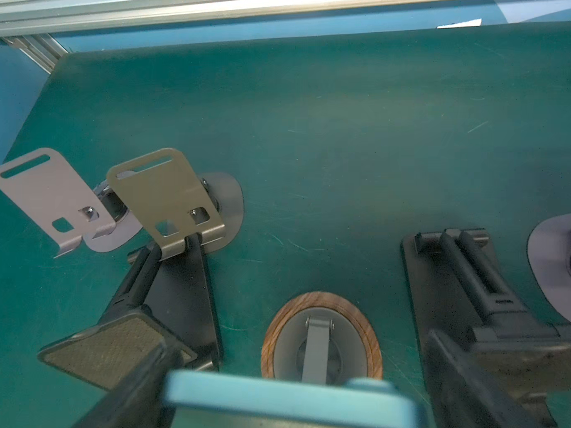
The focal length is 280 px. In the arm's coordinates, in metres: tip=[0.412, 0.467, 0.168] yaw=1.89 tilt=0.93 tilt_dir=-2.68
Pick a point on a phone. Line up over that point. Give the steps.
Phone: pixel (285, 400)
Going straight down, the gripper lands at: (325, 341)
Offset right in the image ≈ 0.003 m
Offset up in the image ≈ -0.009 m
Image right, in the arm's axes = (cos(yaw), sin(yaw)) = (cos(1.89), sin(1.89)) = (-0.314, 0.949)
Image up, in the arm's axes = (-sin(yaw), cos(yaw)) = (-0.949, -0.314)
Move = offset right × image right + offset up × image up = 0.003 × (-0.314, 0.949) + (-0.009) × (-0.949, -0.314) = (0.008, 0.006) m
Target = tip + move = (0.412, 0.467) + (0.008, 0.006) = (0.420, 0.473) m
Length of the move = √(0.008² + 0.006²) = 0.010 m
Lined up before the move (within 0.02 m)? 0.010 < 0.02, so yes
